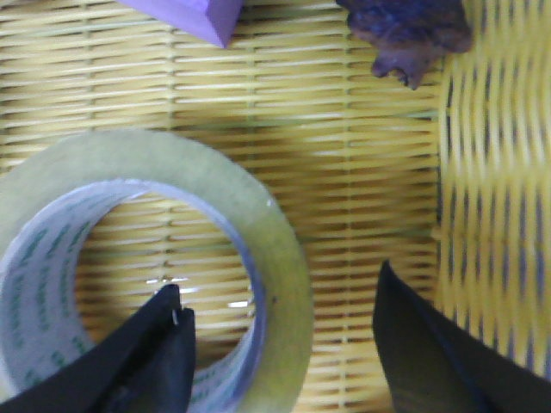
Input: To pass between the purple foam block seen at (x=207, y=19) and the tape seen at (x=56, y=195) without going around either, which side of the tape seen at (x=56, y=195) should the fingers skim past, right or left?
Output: right
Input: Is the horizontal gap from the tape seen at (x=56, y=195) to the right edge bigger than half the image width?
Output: yes
